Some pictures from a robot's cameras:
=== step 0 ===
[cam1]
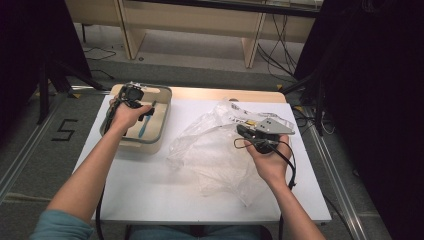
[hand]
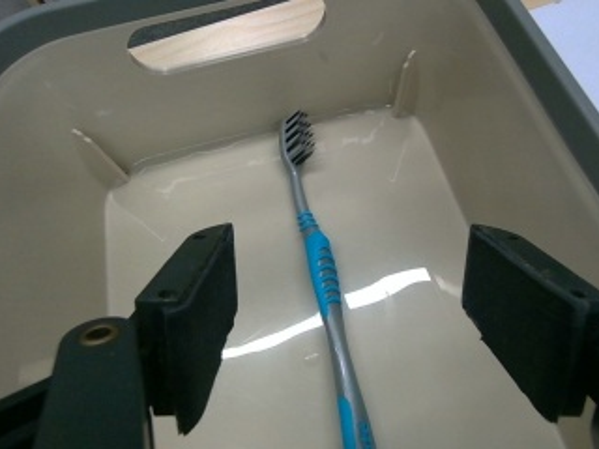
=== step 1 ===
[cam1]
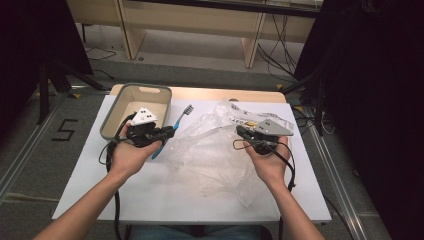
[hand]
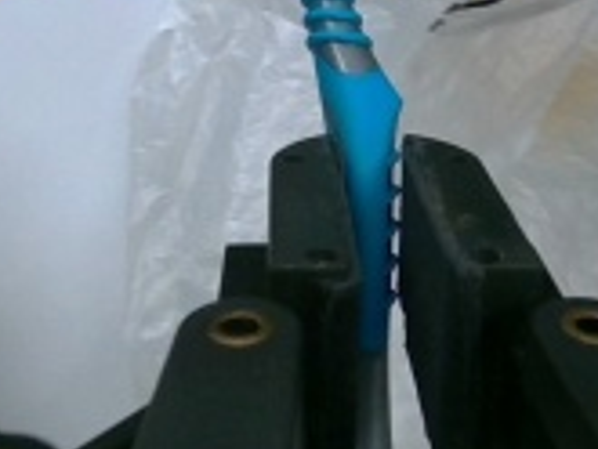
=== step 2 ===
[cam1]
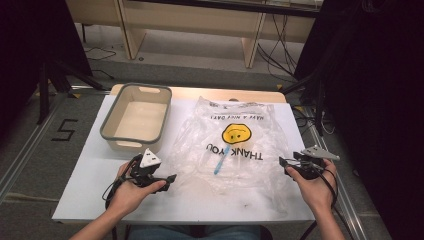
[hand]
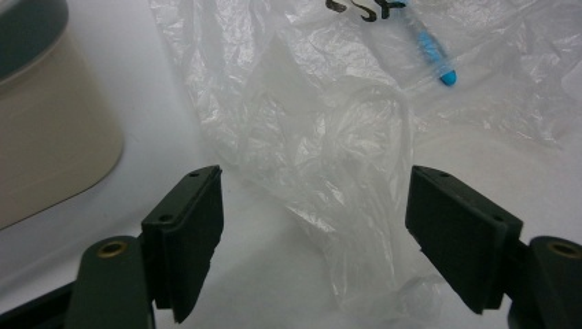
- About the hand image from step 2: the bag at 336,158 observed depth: 16.2 cm.
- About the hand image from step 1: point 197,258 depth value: 31.1 cm.
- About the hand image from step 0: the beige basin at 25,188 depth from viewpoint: 15.8 cm.
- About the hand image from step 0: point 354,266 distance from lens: 18.5 cm.
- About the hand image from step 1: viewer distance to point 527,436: 7.6 cm.
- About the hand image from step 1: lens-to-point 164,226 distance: 32.0 cm.
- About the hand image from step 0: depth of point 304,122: 20.3 cm.
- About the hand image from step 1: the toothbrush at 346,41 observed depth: 9.2 cm.
